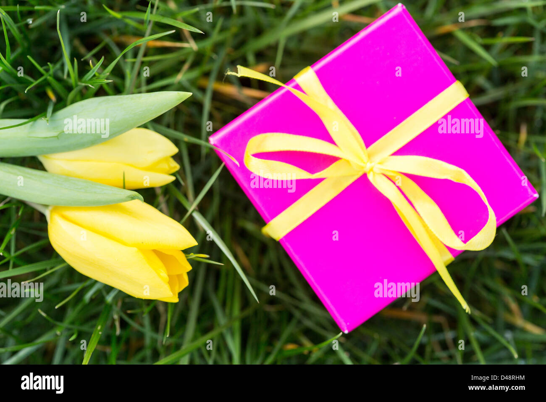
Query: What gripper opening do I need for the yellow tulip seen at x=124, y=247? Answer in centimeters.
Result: Close to 3.6 centimeters.
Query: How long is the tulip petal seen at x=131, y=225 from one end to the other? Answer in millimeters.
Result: Probably 58 millimeters.
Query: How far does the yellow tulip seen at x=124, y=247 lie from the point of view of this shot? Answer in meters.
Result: Depth: 0.234 meters.
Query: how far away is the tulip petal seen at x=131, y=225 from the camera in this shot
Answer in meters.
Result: About 0.241 meters from the camera.
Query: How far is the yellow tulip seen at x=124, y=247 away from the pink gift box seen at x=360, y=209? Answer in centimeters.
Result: It comes to 10.4 centimeters.
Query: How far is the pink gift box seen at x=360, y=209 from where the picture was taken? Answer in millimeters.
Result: The depth is 269 millimeters.
